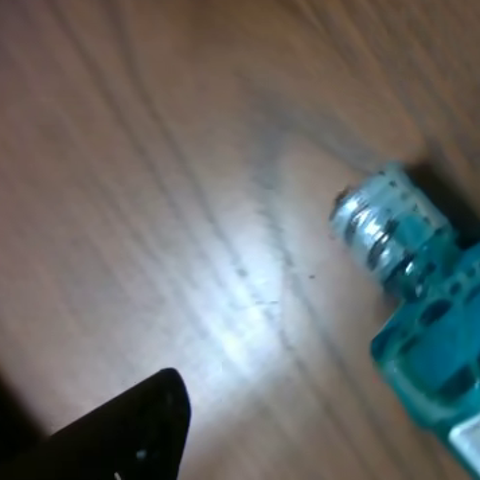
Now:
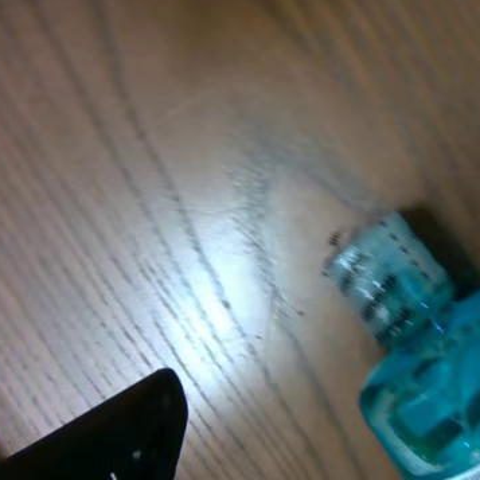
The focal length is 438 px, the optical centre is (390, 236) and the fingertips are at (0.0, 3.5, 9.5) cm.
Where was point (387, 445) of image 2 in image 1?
[401, 393]
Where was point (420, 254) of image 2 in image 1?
[420, 200]
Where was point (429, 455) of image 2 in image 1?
[443, 402]
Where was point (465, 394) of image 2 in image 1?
[474, 337]
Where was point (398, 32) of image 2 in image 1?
out of view
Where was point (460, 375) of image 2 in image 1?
[467, 318]
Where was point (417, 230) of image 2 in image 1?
[421, 185]
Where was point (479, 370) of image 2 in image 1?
out of view
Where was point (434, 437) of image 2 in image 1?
[446, 381]
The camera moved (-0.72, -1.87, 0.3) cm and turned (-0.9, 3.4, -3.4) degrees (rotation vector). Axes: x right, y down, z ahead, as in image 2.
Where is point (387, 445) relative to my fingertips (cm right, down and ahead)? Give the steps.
Match in image 1: (401, 393)
Lens distortion: small
Corrected for the turn = (401, 393) rotated by (0.9, -3.4, 3.4) degrees = (366, 385)
Parallax in y = 385 - 445 = -60 px
Pixels from centre = 385 - 236 = 149 px
Depth = (focal length · move down - pixels from centre · move ahead) / parallax = (438 · (-1.87) - 149 · 0.3) / (-60) = (-819.06 - 44.7) / (-60) = -863.76 / (-60) = 14.4 cm
Right of the camera = (x - centre x) · depth / focal length = (387 - 390) · 14.4 / 438 = -0.1 cm
Down from the camera = (y - centre y) · depth / focal length = (445 - 236) · 14.4 / 438 = 6.9 cm
Offset = (right, down, depth) - fingertips = (-0.1, 6.9, 14.4) - (0.0, 3.5, 9.5) = (-0.1, 3.4, 4.9) cm
Between the fingers? no
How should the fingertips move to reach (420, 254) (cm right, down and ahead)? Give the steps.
Match in image 1: (420, 200)
Lens distortion: small
Corrected for the turn = (420, 200) rotated by (0.9, -3.4, 3.4) degrees = (396, 194)
Parallax in y = 194 - 254 = -60 px
Pixels from centre = 194 - 236 = -42 px
Depth = (focal length · move down - pixels from centre · move ahead) / parallax = (438 · (-1.87) - (-42) · 0.3) / (-60) = (-819.06 - (-12.6)) / (-60) = -806.46 / (-60) = 13.4 cm
Right of the camera = (x - centre x) · depth / focal length = (420 - 390) · 13.4 / 438 = 0.9 cm
Down from the camera = (y - centre y) · depth / focal length = (254 - 236) · 13.4 / 438 = 0.6 cm
Offset = (right, down, depth) - fingertips = (0.9, 0.6, 13.4) - (0.0, 3.5, 9.5) = (0.9, -2.9, 3.9) cm
Between the fingers? no
